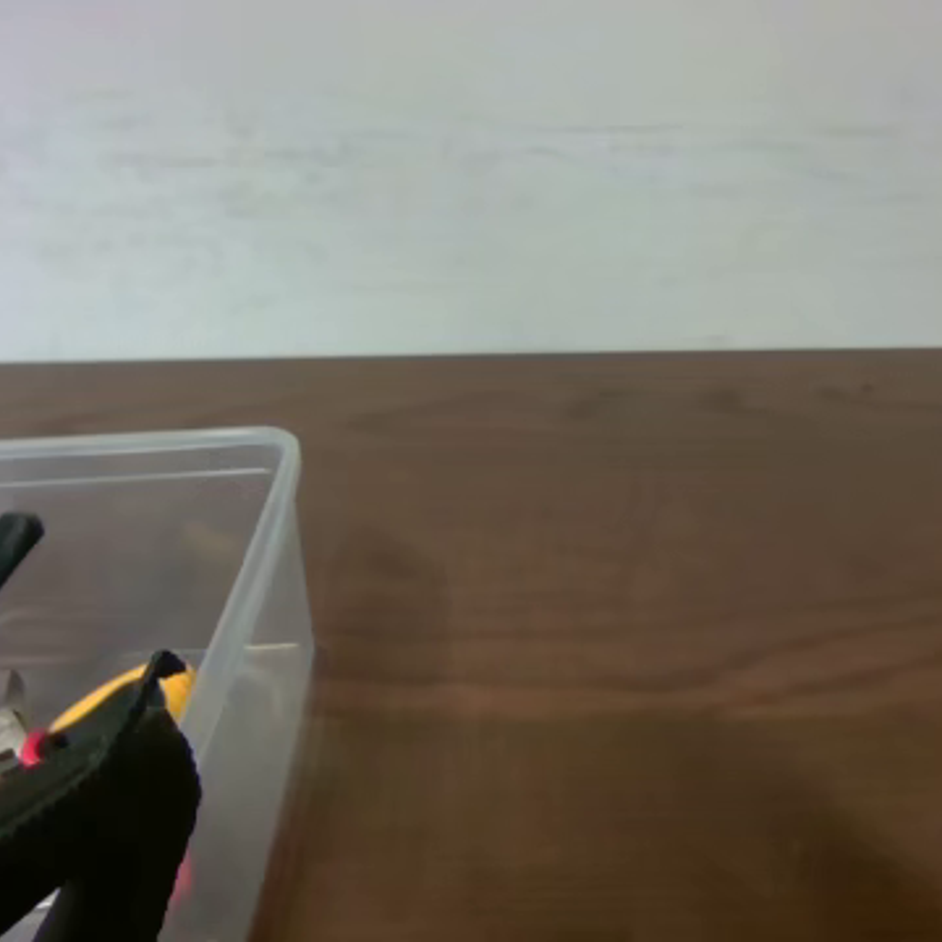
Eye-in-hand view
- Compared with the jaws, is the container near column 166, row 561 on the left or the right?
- Left
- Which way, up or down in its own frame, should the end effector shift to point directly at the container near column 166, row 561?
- Down
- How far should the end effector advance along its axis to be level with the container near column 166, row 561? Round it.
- 0.21 metres
